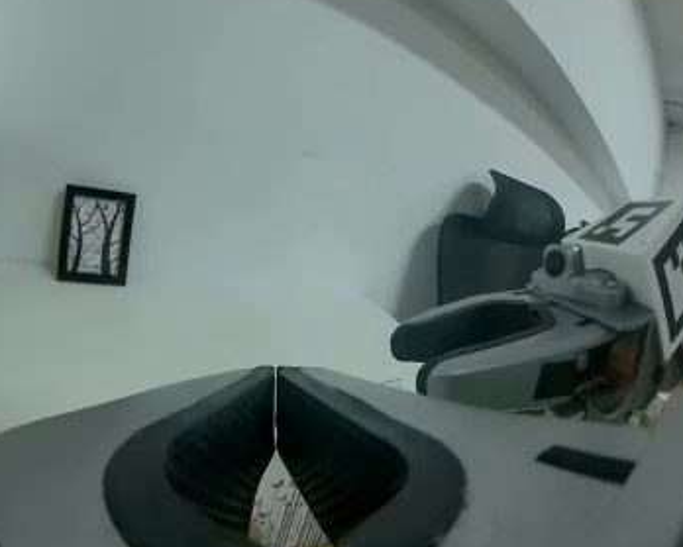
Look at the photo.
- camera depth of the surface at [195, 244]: 46.6cm
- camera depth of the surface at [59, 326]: 26.1cm
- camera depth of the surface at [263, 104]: 43.4cm
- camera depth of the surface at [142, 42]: 29.1cm
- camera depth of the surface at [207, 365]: 33.5cm
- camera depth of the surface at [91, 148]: 31.4cm
